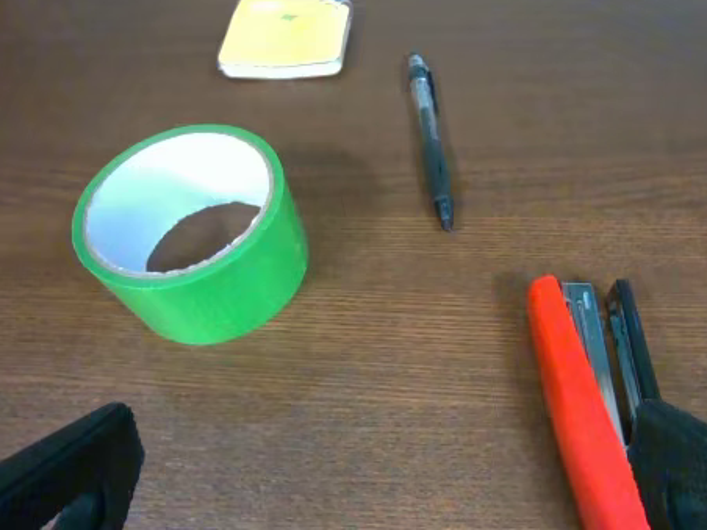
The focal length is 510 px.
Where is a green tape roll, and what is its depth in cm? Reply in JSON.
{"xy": [200, 168], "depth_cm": 24.6}
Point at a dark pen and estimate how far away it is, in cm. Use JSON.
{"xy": [419, 77], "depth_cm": 31.3}
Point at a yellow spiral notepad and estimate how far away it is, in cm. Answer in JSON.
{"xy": [288, 30], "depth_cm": 34.8}
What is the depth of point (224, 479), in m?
0.193
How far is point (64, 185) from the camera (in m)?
0.293
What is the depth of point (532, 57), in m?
0.326
